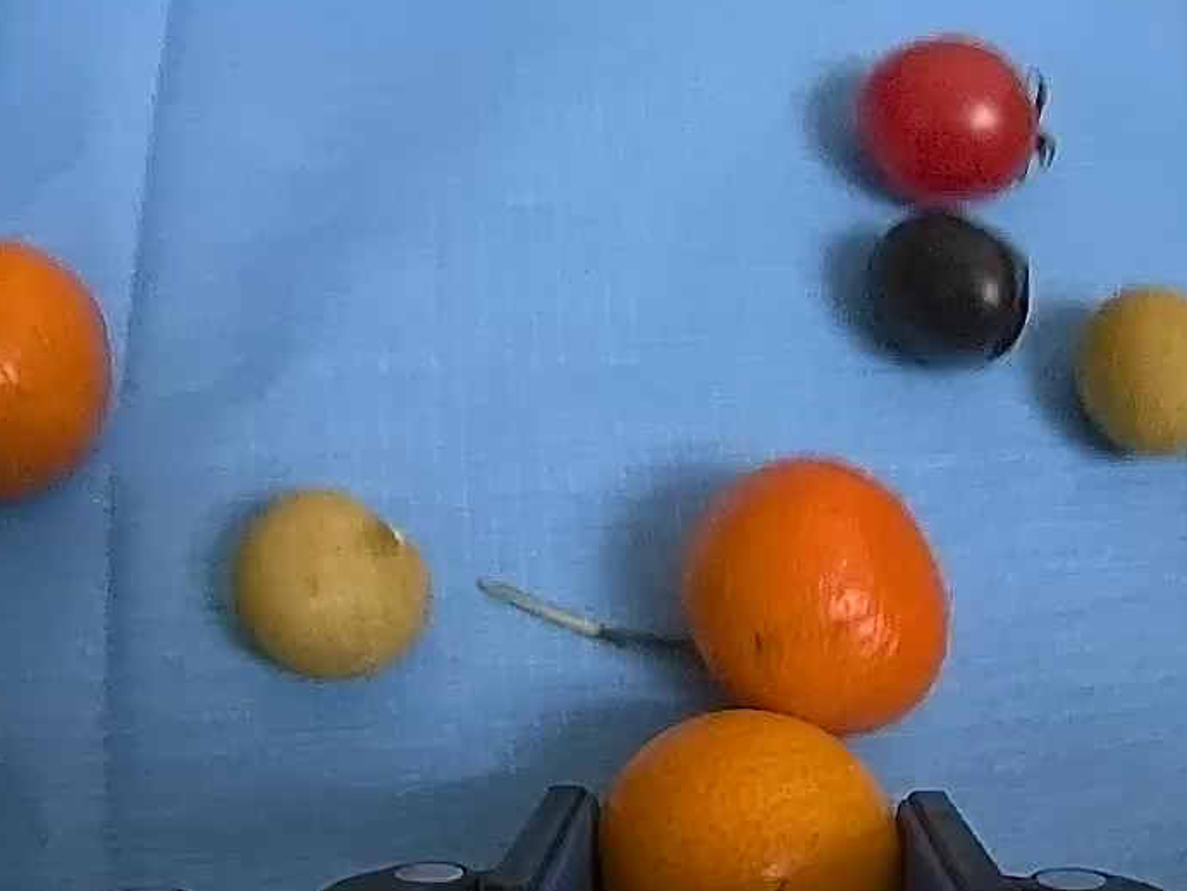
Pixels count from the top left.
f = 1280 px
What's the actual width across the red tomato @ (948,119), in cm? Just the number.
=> 3.2
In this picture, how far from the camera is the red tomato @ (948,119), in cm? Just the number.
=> 21.0
